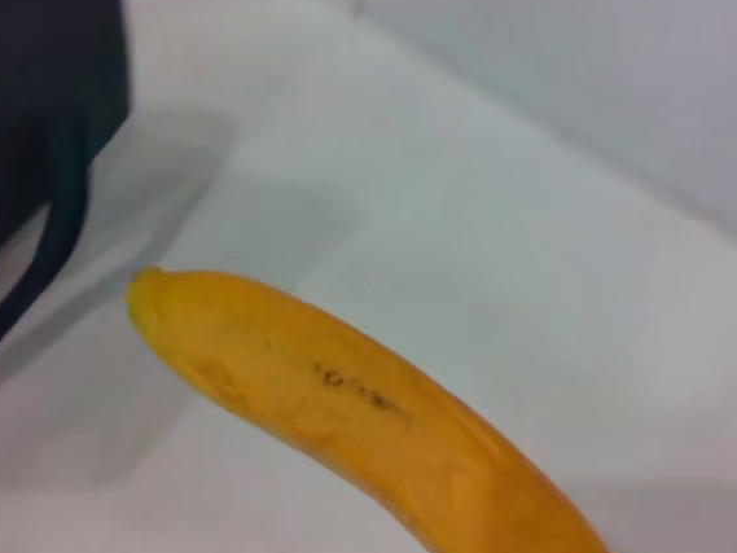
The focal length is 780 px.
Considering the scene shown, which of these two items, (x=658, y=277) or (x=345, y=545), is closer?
(x=345, y=545)

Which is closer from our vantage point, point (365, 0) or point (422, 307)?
point (422, 307)

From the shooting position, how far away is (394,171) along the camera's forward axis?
39.7 cm

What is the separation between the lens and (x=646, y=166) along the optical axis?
0.393 meters

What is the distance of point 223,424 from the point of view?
1.051 ft

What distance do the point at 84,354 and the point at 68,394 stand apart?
0.019m

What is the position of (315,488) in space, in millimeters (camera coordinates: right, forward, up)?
(-20, 304, -82)

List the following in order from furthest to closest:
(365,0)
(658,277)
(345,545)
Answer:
1. (365,0)
2. (658,277)
3. (345,545)

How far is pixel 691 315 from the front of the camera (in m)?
0.350

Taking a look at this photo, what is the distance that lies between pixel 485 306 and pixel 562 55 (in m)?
0.132

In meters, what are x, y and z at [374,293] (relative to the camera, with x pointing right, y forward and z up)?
(0.003, 0.357, -0.008)

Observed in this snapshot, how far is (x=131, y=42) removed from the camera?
1.472 ft

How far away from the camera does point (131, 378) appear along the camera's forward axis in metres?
0.332

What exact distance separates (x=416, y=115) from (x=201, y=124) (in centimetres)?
11.3

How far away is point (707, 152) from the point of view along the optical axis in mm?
360

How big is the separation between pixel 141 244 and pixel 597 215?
219 millimetres

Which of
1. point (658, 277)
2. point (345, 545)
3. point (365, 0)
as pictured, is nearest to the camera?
point (345, 545)

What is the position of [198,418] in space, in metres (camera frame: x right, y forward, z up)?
(-0.069, 0.322, -0.058)

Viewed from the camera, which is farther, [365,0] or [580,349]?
[365,0]

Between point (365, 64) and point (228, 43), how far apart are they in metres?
0.079

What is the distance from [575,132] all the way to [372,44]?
12.6 cm

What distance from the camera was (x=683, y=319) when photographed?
349 millimetres

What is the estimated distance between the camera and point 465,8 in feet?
1.344
